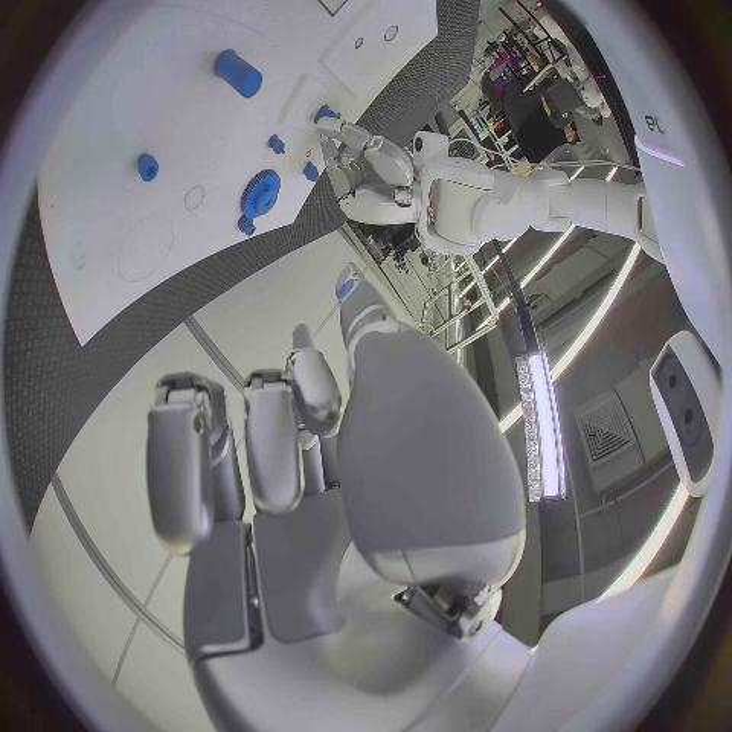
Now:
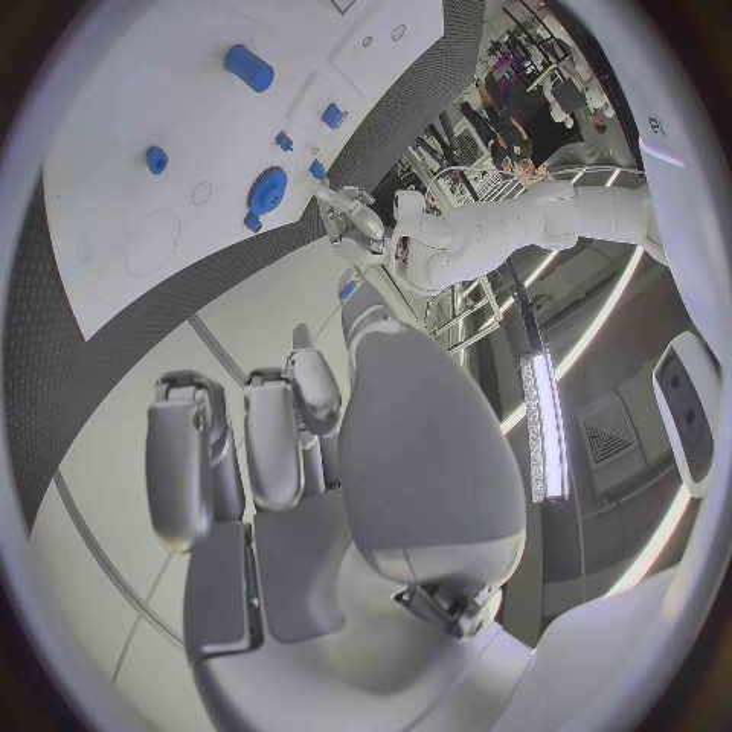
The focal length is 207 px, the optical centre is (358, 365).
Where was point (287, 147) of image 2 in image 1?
[279, 150]
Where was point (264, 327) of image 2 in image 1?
[261, 328]
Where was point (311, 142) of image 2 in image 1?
[304, 144]
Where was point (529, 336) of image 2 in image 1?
[525, 336]
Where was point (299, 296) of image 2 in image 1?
[296, 298]
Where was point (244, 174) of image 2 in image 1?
[237, 178]
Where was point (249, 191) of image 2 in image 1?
[242, 194]
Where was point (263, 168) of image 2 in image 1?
[255, 171]
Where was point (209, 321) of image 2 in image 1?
[206, 323]
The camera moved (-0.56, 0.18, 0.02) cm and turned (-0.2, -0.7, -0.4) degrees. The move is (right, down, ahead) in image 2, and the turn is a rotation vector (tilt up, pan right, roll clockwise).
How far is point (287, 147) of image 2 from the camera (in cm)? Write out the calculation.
Match in image 1: (279, 150)
Lens distortion: too large to triangulate
Depth by eye: about 17.7 cm
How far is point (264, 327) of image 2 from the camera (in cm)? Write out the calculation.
Match in image 1: (261, 328)
Lens distortion: too large to triangulate
Depth by eye: about 105.6 cm
